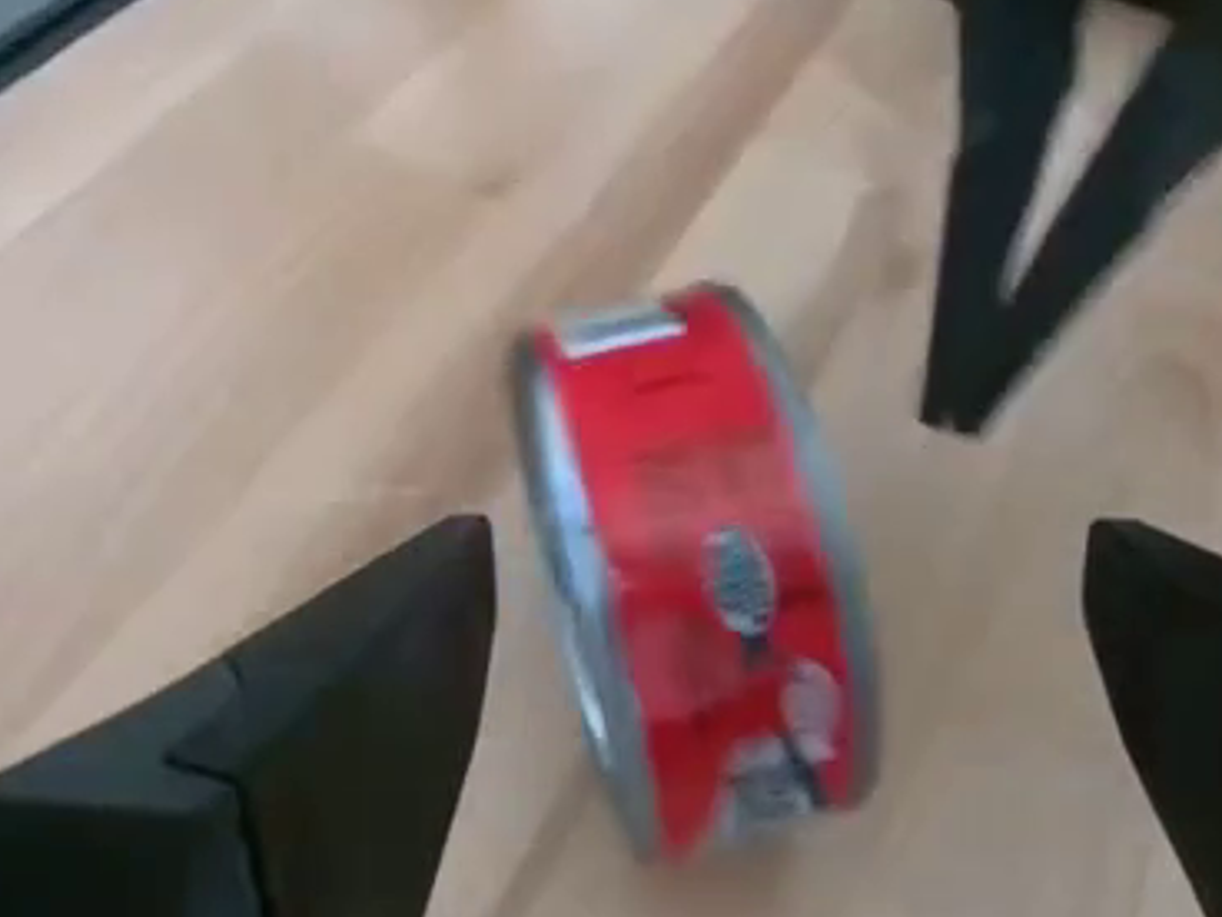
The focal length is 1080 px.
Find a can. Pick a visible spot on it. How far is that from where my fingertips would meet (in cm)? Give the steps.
Where the fingertips would meet: at (798, 568), depth ≈ 10.9 cm
Can: at (698, 543), depth ≈ 13.1 cm
Forward = object depth - fingertip depth = 13.1 - 10.9 = 2.2 cm
Right of the fingertips ≈ -1.0 cm
Down from the fingertips ≈ 0.1 cm
Distance = √(forward² + right² + down²) = √(2.2² + (-1.0)² + 0.1²) = 2.4 cm
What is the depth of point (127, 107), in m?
0.289
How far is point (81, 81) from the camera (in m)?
0.294
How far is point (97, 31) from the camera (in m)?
0.309
